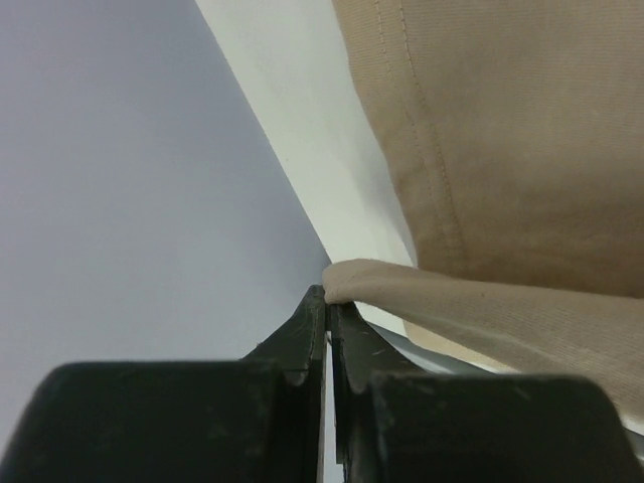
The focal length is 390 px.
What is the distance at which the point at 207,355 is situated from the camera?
0.866 ft

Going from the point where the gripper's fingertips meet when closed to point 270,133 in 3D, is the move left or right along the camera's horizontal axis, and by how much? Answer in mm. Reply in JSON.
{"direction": "left", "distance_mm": 27}

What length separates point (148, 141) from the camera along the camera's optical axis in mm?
207

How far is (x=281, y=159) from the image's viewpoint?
18.9 cm

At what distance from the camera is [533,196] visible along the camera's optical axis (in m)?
0.108

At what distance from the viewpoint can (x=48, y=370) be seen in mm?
197

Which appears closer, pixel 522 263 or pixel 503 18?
pixel 503 18

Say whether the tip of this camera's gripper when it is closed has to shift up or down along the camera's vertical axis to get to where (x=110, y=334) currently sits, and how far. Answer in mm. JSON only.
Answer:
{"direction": "down", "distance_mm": 32}

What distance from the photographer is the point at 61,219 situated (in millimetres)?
187

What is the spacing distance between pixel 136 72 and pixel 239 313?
0.527 ft

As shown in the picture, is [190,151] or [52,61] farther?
[190,151]

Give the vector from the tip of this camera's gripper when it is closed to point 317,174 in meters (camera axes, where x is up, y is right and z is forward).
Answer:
(0.050, -0.005, 0.030)

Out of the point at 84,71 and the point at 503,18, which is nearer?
the point at 503,18

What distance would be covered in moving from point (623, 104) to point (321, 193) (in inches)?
4.88

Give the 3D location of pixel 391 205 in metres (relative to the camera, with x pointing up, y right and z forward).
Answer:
(0.015, 0.027, 0.162)

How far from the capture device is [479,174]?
11.5 cm

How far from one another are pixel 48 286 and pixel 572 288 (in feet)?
0.729

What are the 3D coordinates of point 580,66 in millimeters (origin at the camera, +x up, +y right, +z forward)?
(39, 56, 86)

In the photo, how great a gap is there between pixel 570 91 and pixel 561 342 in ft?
0.219

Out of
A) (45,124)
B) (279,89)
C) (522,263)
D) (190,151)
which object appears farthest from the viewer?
(190,151)

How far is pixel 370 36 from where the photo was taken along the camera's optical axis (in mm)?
112

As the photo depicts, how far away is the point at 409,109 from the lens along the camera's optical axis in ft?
0.391

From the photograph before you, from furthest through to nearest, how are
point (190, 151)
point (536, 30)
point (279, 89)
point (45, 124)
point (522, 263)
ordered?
1. point (190, 151)
2. point (45, 124)
3. point (279, 89)
4. point (522, 263)
5. point (536, 30)

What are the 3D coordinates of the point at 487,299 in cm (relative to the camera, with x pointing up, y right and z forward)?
(-1.7, 4.8, 11.7)

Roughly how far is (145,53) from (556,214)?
0.198 m

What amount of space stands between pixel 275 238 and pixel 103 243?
0.112m

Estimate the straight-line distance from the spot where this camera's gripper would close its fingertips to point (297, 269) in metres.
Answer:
0.155
